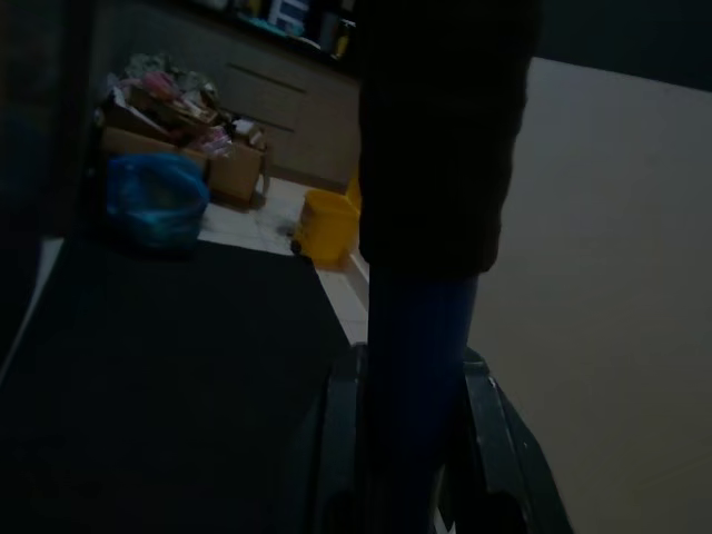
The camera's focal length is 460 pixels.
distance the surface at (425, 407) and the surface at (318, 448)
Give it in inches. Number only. 0.8
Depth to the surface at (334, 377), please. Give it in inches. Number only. 3.2
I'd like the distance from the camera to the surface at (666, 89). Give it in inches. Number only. 34.8
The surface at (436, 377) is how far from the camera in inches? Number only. 2.9
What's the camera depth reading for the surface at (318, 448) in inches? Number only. 2.7
